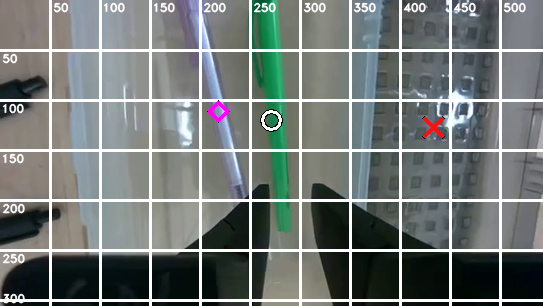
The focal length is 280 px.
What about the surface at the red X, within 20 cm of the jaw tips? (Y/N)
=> Y
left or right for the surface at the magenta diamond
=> left
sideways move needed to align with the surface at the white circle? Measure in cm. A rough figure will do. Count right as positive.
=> -1
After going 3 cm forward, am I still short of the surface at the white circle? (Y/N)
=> Y
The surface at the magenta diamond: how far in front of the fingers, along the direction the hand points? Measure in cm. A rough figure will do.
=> 6
